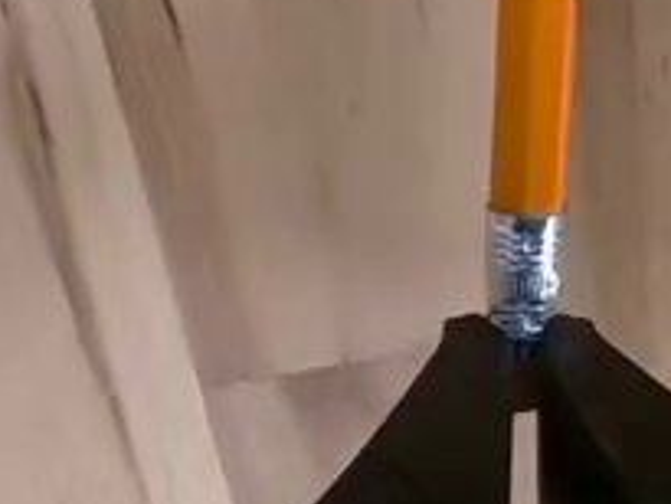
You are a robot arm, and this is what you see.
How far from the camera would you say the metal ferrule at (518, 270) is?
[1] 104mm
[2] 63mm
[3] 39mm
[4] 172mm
1
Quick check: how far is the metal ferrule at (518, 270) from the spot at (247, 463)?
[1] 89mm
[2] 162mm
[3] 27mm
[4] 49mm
4
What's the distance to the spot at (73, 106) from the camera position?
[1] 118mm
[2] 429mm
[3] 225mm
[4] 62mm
1
